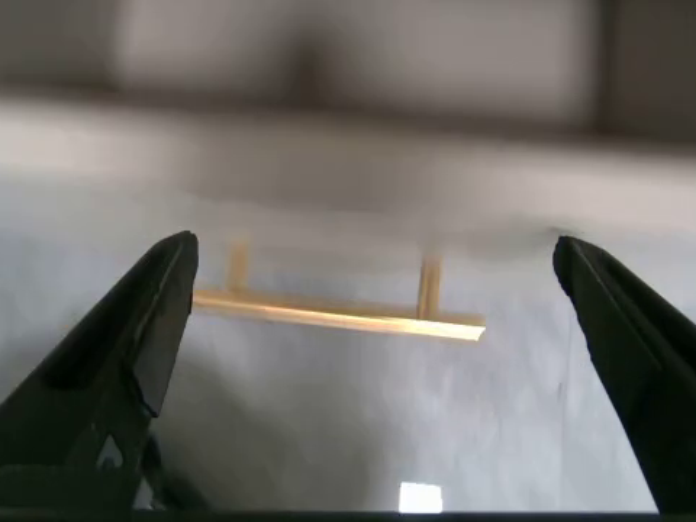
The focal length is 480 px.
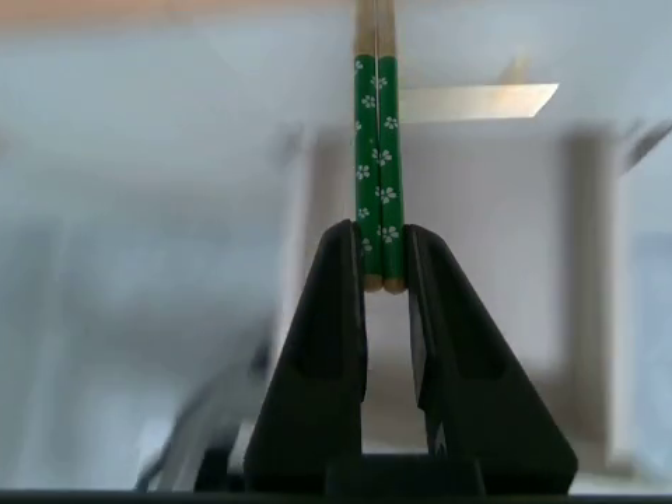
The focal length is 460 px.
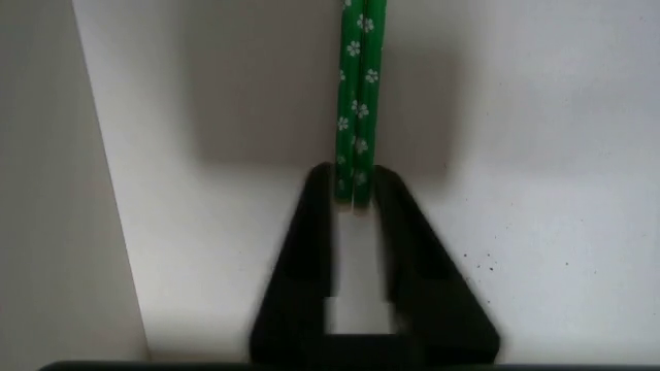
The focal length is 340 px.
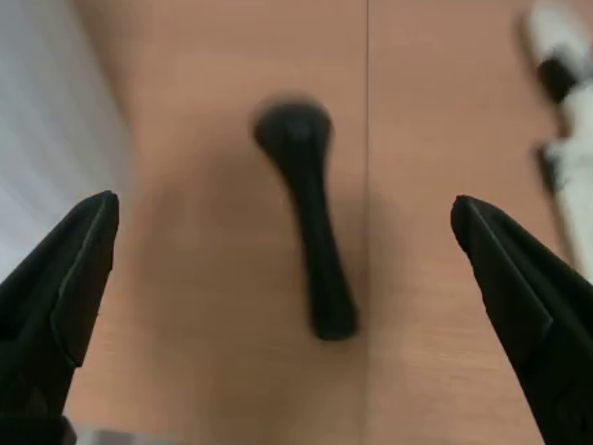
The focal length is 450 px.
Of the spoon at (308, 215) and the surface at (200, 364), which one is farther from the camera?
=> spoon at (308, 215)
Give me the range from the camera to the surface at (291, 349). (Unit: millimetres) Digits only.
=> 239
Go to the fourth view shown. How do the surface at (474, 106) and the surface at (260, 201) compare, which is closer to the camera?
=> surface at (260, 201)
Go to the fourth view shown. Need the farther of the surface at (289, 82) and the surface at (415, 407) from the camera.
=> surface at (289, 82)
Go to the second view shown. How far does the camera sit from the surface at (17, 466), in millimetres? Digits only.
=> 1201
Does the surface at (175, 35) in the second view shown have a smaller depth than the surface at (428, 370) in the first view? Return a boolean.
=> true
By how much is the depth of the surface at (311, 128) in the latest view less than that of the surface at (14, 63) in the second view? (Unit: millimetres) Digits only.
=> 81
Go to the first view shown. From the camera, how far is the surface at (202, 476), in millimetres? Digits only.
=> 651
